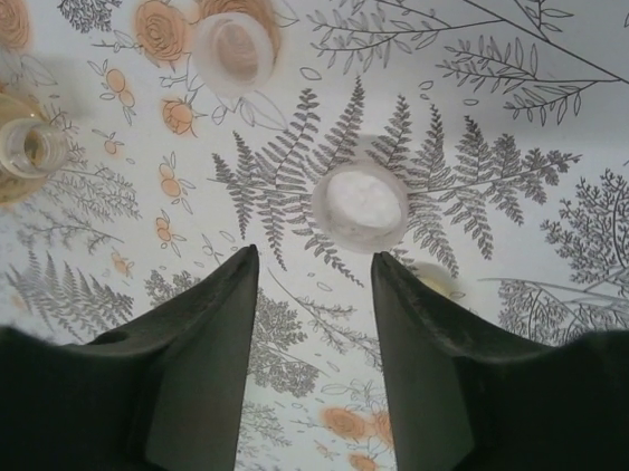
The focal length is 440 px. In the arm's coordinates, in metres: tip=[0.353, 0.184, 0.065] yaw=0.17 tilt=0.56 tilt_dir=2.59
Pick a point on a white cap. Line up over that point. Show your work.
White cap: pixel (360, 205)
Going straight down, the gripper lands at: (366, 194)
Error right in the image ≈ -0.003 m
Error up in the image ≈ -0.007 m
Image right, in the arm's axes = (cos(yaw), sin(yaw)) = (cos(0.17), sin(0.17)) = (0.986, 0.169)
Image up, in the arm's axes = (-sin(yaw), cos(yaw)) = (-0.169, 0.986)
Move = error right · image right + error up · image up = -0.003 · (0.986, 0.169) + (-0.007) · (-0.169, 0.986) = (-0.002, -0.007) m
Target = tip + move = (0.353, 0.184) + (-0.002, -0.007) = (0.351, 0.177) m
Length of the move = √((-0.002)² + (-0.007)²) = 0.007 m
Lined up already (within 0.02 m)? 0.007 < 0.02, so yes
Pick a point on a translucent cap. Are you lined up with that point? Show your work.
Translucent cap: pixel (235, 49)
Going straight down, the gripper lands at: (366, 194)
Error right in the image ≈ -0.059 m
Error up in the image ≈ 0.057 m
Image right, in the arm's axes = (cos(yaw), sin(yaw)) = (cos(0.17), sin(0.17)) = (0.986, 0.169)
Image up, in the arm's axes = (-sin(yaw), cos(yaw)) = (-0.169, 0.986)
Move = error right · image right + error up · image up = -0.059 · (0.986, 0.169) + 0.057 · (-0.169, 0.986) = (-0.068, 0.046) m
Target = tip + move = (0.353, 0.184) + (-0.068, 0.046) = (0.285, 0.230) m
Length of the move = √((-0.068)² + 0.046²) = 0.082 m
Lined up (within 0.02 m)? 0.082 ≥ 0.02, so no
